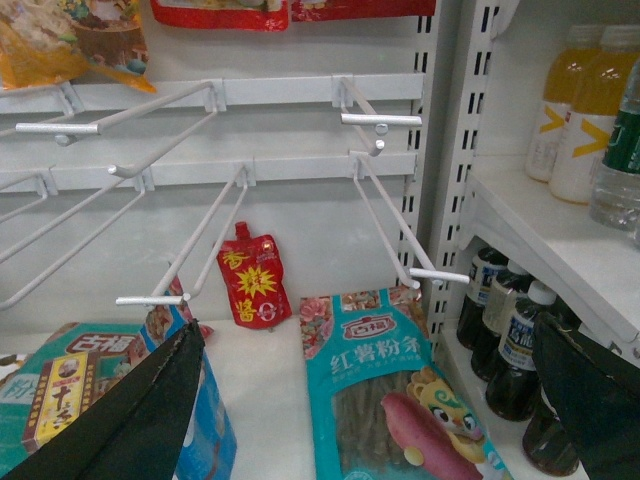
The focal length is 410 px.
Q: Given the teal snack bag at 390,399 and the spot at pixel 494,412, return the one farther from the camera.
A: the spot at pixel 494,412
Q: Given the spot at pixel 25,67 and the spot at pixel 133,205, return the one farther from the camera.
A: the spot at pixel 133,205
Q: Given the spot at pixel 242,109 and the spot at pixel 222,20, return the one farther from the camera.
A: the spot at pixel 242,109
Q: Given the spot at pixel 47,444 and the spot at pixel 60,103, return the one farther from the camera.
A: the spot at pixel 60,103
